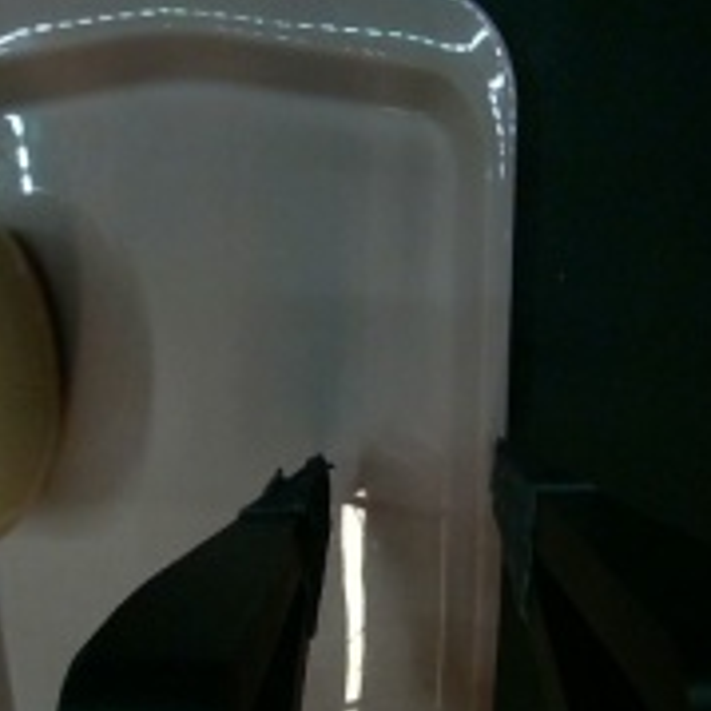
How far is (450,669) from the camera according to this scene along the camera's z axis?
0.163m

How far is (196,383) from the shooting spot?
15.8 centimetres

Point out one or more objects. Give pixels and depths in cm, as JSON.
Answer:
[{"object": "flat pink rectangular tray", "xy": [268, 260], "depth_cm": 15.1}]

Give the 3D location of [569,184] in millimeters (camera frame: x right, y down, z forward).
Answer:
(49, -29, 141)

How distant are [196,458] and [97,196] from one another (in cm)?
5.3

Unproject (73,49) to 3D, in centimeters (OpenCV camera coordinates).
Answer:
(-6.3, -5.1, 14.5)

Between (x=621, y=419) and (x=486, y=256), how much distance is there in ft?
0.147

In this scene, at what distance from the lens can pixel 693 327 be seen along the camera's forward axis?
5.62 inches

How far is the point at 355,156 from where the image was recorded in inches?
5.70

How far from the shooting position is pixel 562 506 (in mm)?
107

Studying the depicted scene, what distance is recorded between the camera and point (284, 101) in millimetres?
145

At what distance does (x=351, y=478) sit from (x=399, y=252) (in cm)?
4.4

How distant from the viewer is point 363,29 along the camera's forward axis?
0.453ft

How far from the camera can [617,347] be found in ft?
0.477

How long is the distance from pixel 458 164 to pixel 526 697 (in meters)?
0.108
